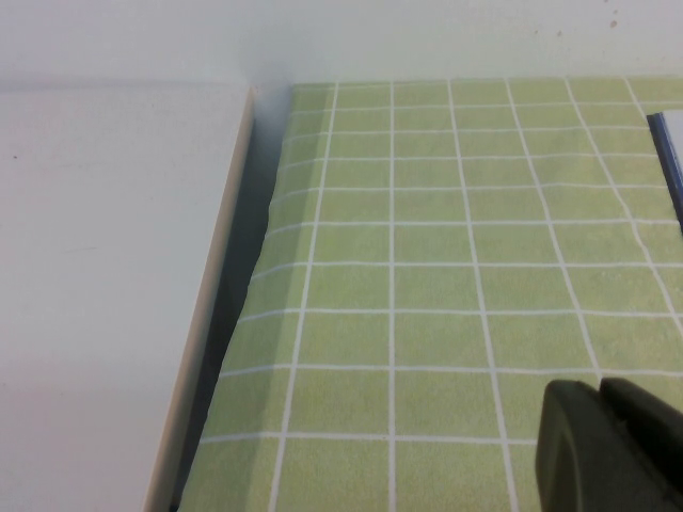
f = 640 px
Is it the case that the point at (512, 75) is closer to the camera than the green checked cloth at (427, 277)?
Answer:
no
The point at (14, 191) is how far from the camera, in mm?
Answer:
488 millimeters from the camera.
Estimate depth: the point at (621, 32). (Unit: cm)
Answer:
55.9 centimeters or so.
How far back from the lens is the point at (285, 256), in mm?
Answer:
Looks like 398 millimeters.
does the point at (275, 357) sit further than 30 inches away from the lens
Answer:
no
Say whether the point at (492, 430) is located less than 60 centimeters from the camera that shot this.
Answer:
yes
